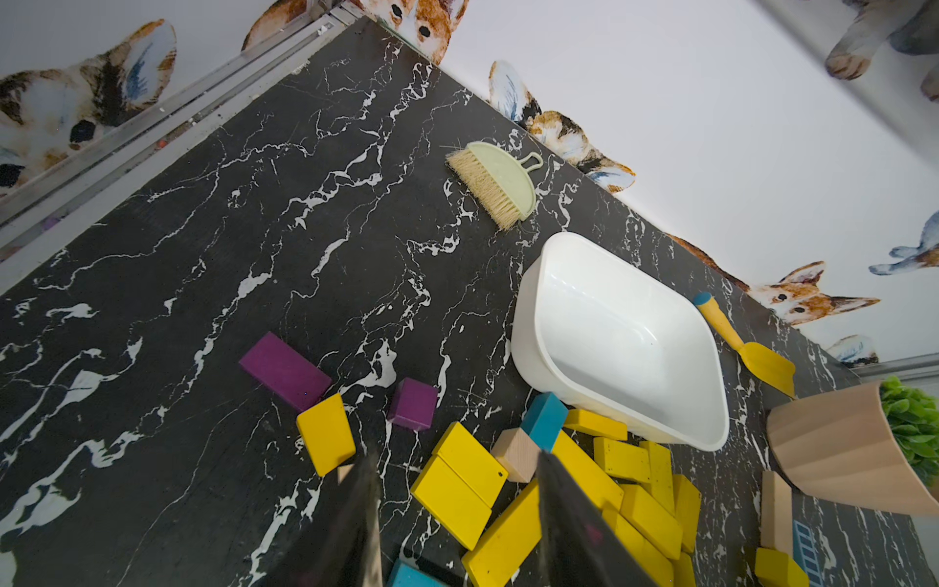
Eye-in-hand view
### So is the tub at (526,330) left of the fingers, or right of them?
Right

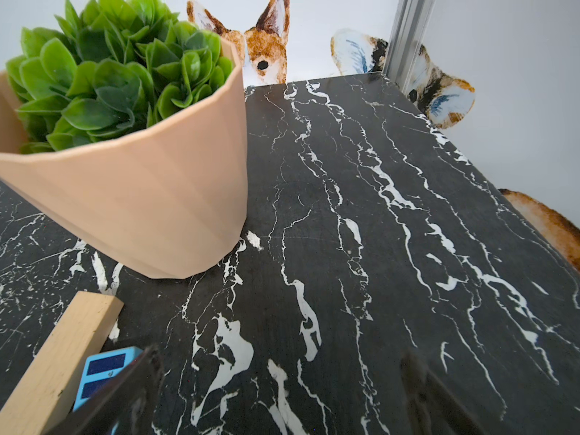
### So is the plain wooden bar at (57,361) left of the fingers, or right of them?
Left

